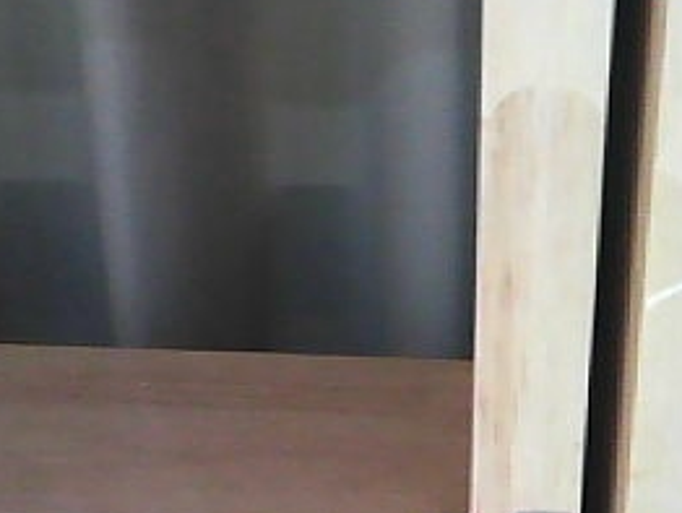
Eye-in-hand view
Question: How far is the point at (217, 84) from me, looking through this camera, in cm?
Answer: 60.7 cm

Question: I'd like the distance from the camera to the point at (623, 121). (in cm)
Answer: 18.7 cm

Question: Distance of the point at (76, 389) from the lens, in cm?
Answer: 54.5 cm

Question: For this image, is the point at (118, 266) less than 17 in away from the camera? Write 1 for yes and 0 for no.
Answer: 0

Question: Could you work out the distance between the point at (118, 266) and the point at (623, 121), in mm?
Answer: 474 mm

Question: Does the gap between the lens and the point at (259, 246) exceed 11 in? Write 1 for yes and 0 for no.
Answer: 1

